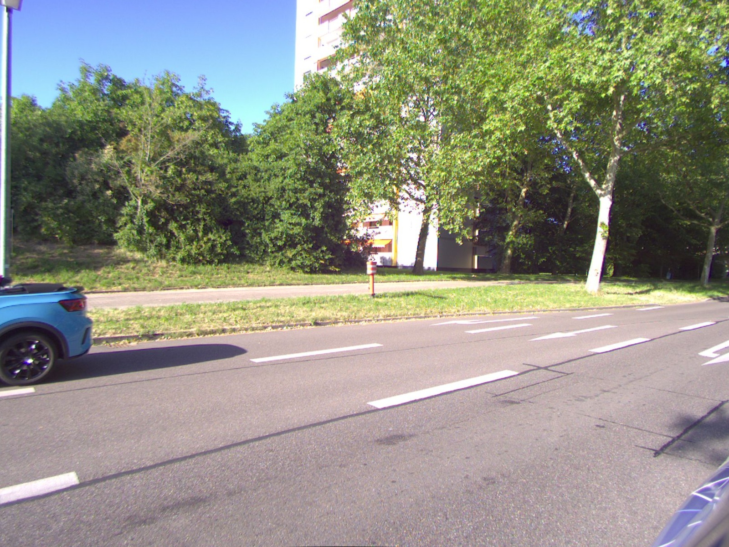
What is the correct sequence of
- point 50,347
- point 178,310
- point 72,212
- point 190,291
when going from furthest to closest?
point 72,212, point 190,291, point 178,310, point 50,347

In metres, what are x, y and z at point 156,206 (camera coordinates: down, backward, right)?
(-2.81, -19.24, -9.05)

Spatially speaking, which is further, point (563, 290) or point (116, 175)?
point (563, 290)

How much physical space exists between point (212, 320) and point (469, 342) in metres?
5.83

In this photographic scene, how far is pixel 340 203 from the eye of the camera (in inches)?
940

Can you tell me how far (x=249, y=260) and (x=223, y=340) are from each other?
1220 centimetres

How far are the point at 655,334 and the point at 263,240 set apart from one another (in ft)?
52.4

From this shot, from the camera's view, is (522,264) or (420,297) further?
(522,264)

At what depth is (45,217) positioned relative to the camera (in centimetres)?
1737

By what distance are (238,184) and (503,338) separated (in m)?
15.5

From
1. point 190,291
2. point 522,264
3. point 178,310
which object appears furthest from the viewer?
point 522,264

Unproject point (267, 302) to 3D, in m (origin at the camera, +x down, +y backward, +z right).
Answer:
(0.81, -12.87, -2.81)

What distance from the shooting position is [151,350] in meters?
7.96

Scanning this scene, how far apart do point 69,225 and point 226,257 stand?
6355mm

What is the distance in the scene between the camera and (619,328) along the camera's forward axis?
12483 millimetres

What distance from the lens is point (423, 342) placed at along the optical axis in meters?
9.52

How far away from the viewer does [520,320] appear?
544 inches

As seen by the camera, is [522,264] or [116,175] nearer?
[116,175]

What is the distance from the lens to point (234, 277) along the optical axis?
61.3 feet

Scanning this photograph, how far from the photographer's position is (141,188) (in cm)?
1818

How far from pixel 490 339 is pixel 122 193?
17.2 m

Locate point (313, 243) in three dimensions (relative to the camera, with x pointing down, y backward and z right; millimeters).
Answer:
(-1445, -22625, -2590)

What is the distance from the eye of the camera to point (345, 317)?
12.4m
